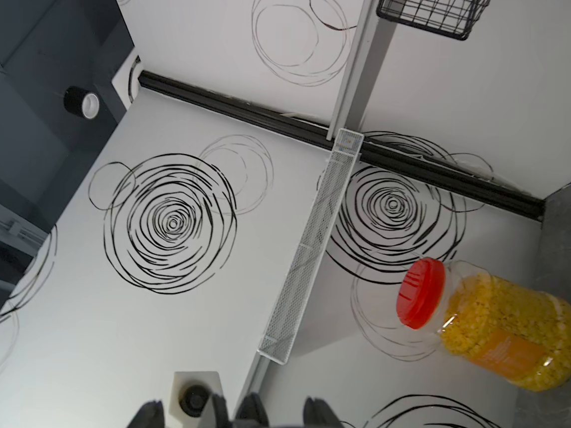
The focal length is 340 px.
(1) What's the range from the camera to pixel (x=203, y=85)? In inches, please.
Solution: Roughly 33.2 inches.
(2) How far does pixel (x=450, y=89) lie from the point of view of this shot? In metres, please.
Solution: Somewhere near 0.653 metres.
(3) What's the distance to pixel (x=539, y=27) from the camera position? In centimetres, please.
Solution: That's 52.7 centimetres.
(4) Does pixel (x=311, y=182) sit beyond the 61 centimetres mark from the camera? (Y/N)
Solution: Y
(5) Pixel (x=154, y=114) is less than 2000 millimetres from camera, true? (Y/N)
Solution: Y
